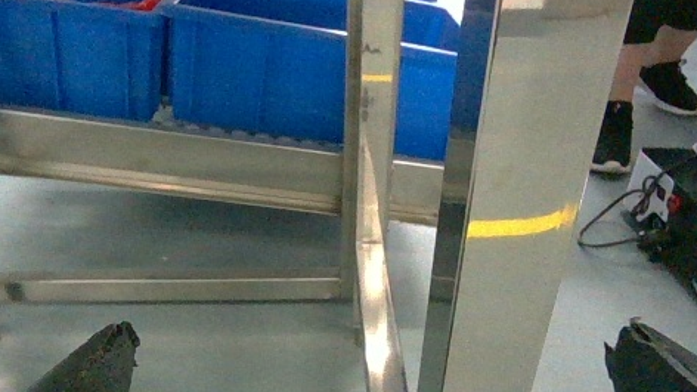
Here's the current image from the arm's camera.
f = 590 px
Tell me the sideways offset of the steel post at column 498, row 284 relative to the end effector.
Should be 5.6 cm to the right.
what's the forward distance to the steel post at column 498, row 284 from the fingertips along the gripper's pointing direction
9.5 cm in the pointing direction.
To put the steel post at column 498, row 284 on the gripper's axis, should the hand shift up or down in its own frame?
Go down.
